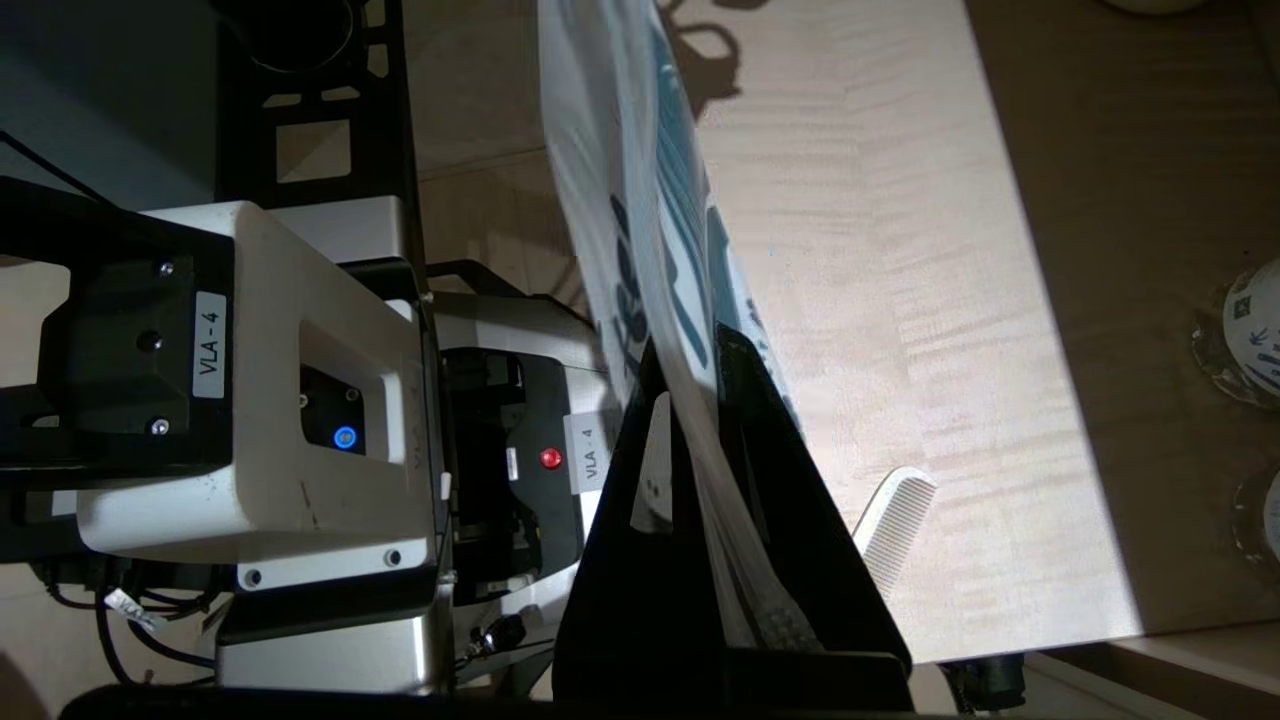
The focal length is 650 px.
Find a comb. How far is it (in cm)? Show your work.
Location: (895, 513)
Edges: (862, 516), (914, 539)
Apparent span = sqrt((914 - 862)^2 + (539 - 516)^2) = 57 px
Real span ≈ 2.6 cm
Distance from the camera = focal length * real span / apparent span = 650 * 2.6 / 57 = 29.6 cm
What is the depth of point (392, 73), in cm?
53.7
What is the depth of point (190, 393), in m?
0.227
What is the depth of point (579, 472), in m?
0.812
